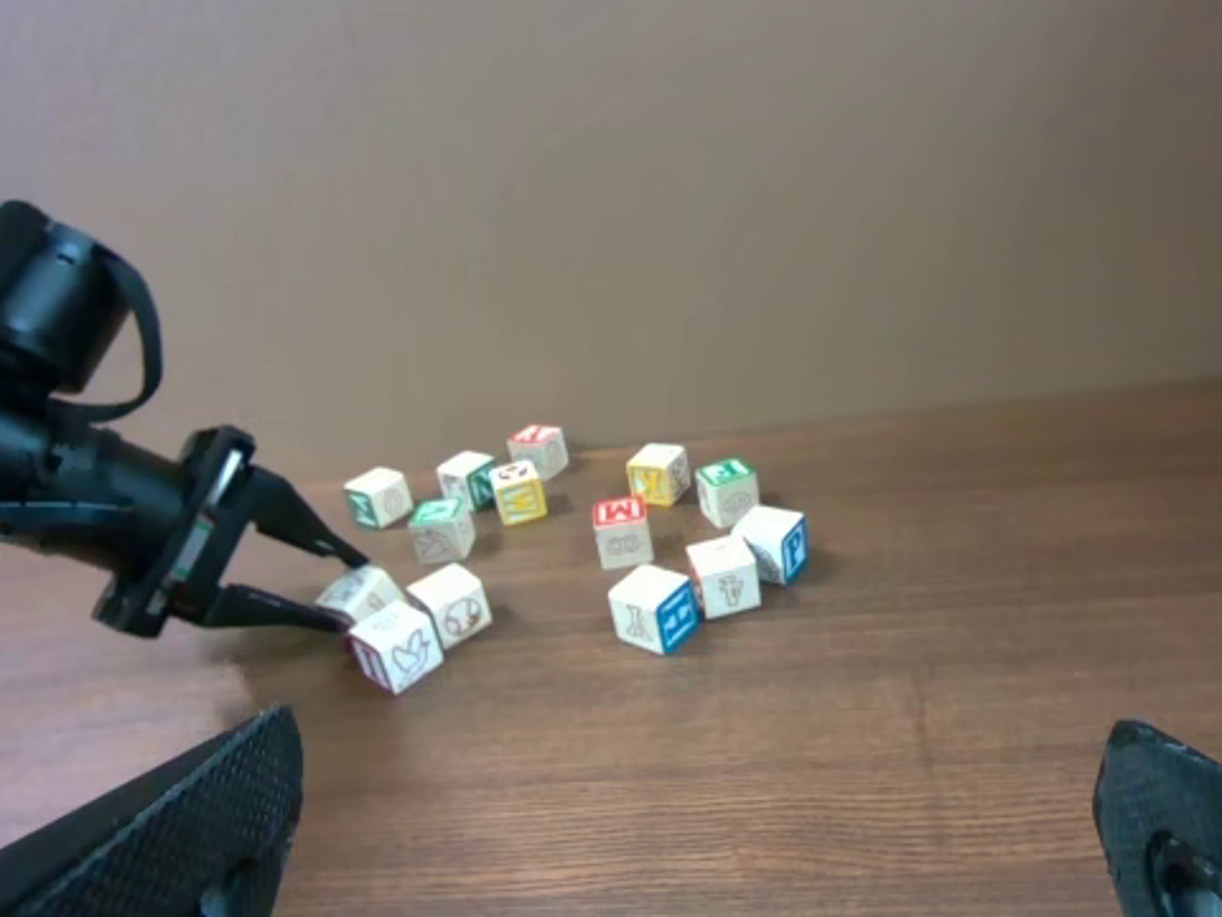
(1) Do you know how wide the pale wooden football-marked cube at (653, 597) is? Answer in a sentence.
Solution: A gripper closing on the pale wooden football-marked cube at (653, 597) needs an opening of about 1.6 inches.
